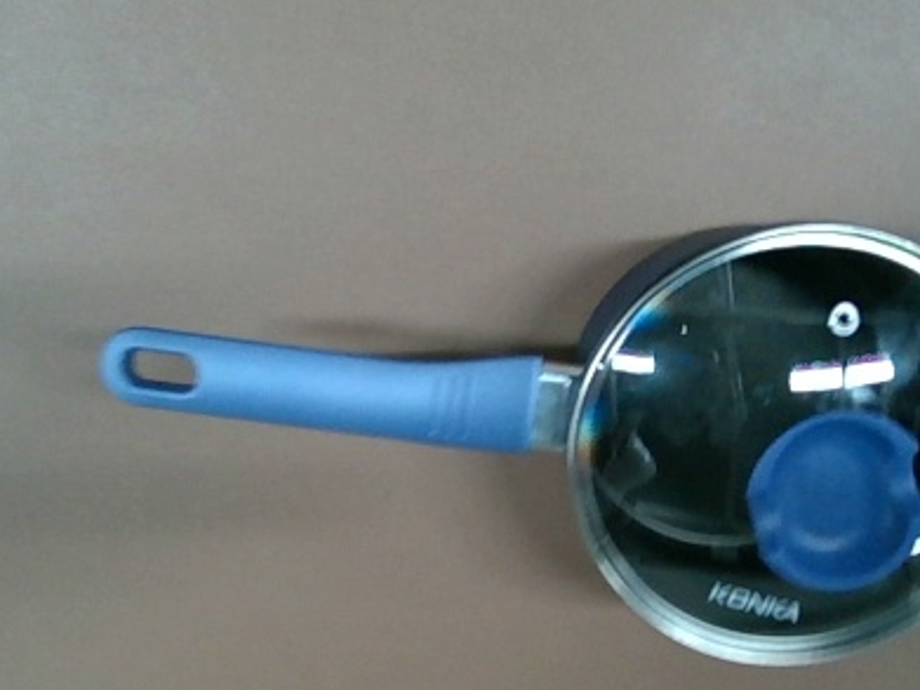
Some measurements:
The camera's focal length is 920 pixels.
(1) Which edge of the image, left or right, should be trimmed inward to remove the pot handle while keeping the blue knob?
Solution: left
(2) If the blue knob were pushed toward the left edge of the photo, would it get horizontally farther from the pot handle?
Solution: no
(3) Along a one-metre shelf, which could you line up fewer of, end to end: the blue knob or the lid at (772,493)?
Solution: the lid
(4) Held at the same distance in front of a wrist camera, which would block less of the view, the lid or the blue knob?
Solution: the blue knob
